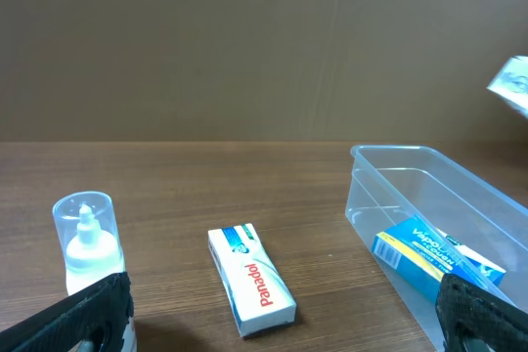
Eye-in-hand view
### Is the tool tip closer to the bottle or the container seen at [410, 182]?
The bottle sits closer.

